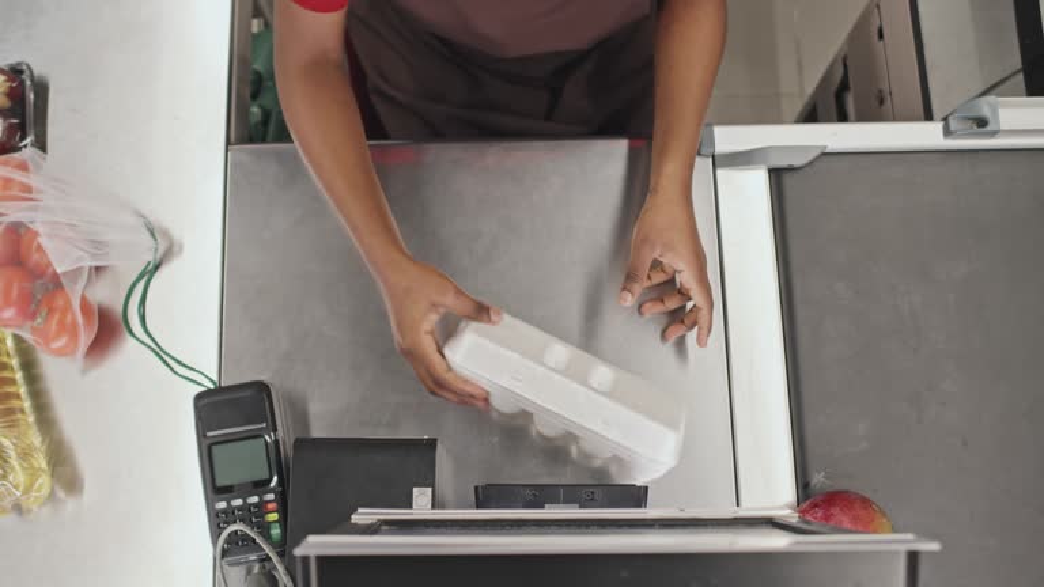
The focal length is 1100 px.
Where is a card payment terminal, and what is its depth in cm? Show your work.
Position in the image: (241, 466)
Opposite edges: (231, 386), (253, 559)
Size in pixels = √((253 − 231)² + (559 − 386)²) = 174 px
Actual size ≈ 16.9 cm
Depth = focal length × actual size ÷ size in pixels = 1100 × 16.9 ÷ 174 = 106.8 cm
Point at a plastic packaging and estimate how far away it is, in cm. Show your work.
Position in the image: (571, 397)
Opposite edges: (454, 334), (677, 454)
Size in pixels = √((677 − 454)² + (454 − 334)²) = 253 px
Actual size ≈ 22.3 cm
Depth = focal length × actual size ÷ size in pixels = 1100 × 22.3 ÷ 253 = 97.0 cm
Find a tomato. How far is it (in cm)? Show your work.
Position in the image: (64, 324)
Opposite edges: (33, 334), (97, 313)
Size in pixels = √((97 − 33)² + (334 − 313)²) = 67 px
Actual size ≈ 7.6 cm
Depth = focal length × actual size ÷ size in pixels = 1100 × 7.6 ÷ 67 = 124.8 cm
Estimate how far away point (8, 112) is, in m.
1.293
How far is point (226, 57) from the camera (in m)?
1.340
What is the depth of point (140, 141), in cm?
133.4
